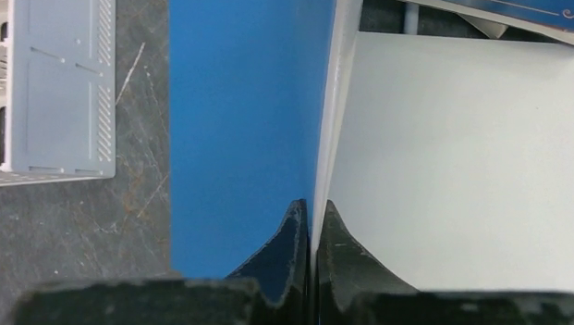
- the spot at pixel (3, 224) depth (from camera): 38 cm
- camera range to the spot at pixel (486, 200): 22 cm
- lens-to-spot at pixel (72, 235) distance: 35 cm
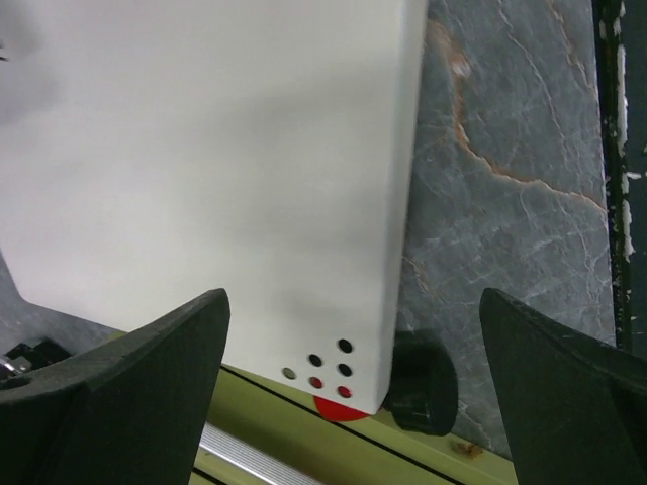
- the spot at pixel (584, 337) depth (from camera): 9 cm
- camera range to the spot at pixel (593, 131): 15 cm
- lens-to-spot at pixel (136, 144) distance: 19 cm
